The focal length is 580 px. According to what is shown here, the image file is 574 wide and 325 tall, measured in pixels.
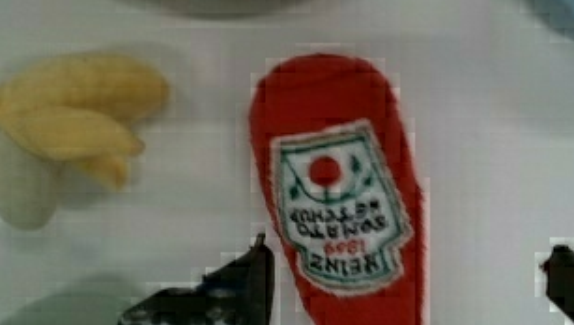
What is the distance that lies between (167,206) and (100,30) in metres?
0.093

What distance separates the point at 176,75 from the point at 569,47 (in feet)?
0.630

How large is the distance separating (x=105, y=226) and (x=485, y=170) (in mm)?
183

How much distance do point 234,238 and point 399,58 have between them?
0.118 m

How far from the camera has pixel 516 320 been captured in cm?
27.0

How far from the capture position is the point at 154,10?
28.6cm

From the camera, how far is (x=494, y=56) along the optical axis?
279 mm

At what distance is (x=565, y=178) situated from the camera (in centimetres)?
27.5

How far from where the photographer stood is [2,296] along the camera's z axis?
10.80 inches

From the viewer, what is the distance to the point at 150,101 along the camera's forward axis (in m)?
0.278

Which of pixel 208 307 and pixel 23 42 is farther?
pixel 23 42

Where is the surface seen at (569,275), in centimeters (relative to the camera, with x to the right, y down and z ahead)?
(7.5, 3.0, 15.3)

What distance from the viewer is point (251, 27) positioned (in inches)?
11.25

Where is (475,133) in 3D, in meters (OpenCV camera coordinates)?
(0.091, -0.014, 0.276)

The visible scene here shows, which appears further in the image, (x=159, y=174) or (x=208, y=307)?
(x=159, y=174)

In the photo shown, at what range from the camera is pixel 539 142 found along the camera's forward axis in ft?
0.905

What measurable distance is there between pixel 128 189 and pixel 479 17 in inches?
7.49

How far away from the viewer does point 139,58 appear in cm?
28.3

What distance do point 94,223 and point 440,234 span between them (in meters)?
0.164

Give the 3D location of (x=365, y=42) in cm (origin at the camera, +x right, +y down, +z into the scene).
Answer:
(3.9, -6.0, 28.3)
